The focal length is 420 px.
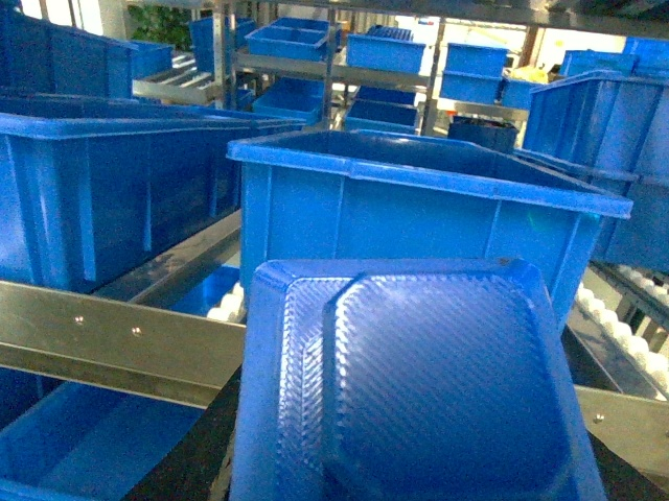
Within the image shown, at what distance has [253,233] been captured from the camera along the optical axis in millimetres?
395

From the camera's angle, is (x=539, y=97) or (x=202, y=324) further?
(x=539, y=97)

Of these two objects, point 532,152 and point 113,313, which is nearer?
point 113,313

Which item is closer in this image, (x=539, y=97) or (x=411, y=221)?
(x=411, y=221)

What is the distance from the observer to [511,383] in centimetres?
6.3

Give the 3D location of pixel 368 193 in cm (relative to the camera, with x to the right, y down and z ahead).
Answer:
(2.0, -5.6, 36.1)

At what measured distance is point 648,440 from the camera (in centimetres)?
35.5

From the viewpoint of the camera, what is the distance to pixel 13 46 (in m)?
0.851

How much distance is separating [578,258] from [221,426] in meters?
0.368

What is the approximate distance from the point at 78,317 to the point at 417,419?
1.352ft

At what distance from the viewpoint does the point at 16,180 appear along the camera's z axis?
34.5 cm

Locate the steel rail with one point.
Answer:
[116,338]

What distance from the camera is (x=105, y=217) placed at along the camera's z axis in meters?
0.400

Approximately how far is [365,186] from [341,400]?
30.6 centimetres

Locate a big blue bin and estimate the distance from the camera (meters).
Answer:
(418,209), 0.360 meters

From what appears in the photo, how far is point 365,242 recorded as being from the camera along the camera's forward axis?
38.1 cm

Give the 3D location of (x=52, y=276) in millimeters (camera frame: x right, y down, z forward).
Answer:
(-266, 16, 377)

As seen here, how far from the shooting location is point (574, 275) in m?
0.373

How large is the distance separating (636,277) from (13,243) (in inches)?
35.45
